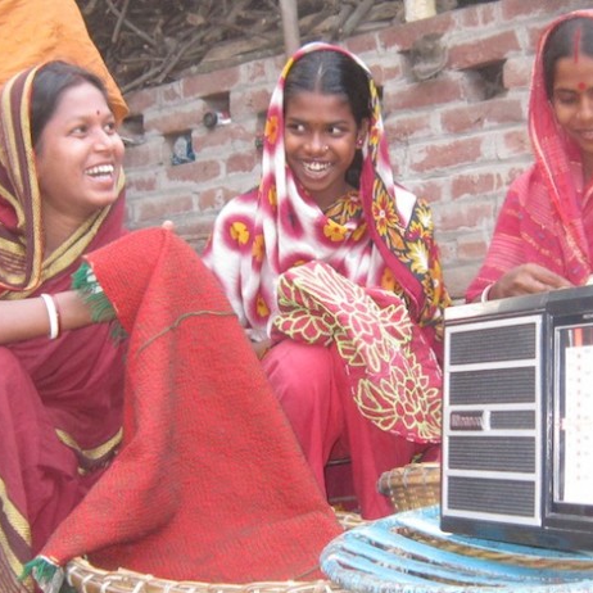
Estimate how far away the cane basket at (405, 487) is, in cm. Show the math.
Edges: (378, 487), (440, 487)
Actual size ≈ 10.3 cm
Apparent size = 440 - 378 = 62 px
Focal length ≈ 1130 px
Distance = focal length · actual size / apparent size = 1130 · 10.3 / 62 = 187.7 cm
